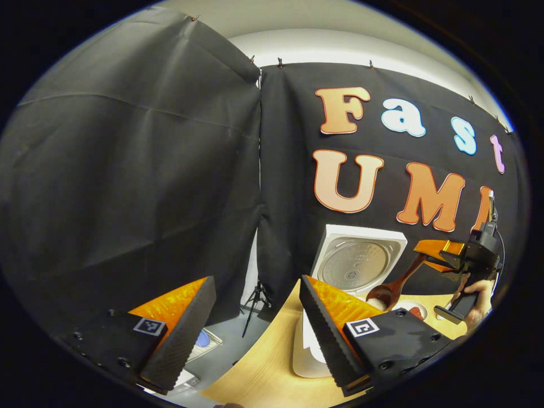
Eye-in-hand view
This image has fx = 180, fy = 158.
* **the spot at pixel column 122, row 114 camera distance (mm):** 236
* **the rice cooker located at column 356, row 266 depth from viewpoint (mm):** 424
* **estimated 3D distance, the rice cooker located at column 356, row 266 to the spot at pixel column 370, row 215 (mm):** 406
* **the spot at pixel column 348, row 200 / the spot at pixel column 204, row 78 distance (mm):** 822
* **the spot at pixel column 348, row 200 vs the spot at pixel column 204, row 101 closest:** spot at pixel column 204, row 101
* **nearer the camera, the spot at pixel column 208, row 89 or the spot at pixel column 370, row 215:** spot at pixel column 208, row 89
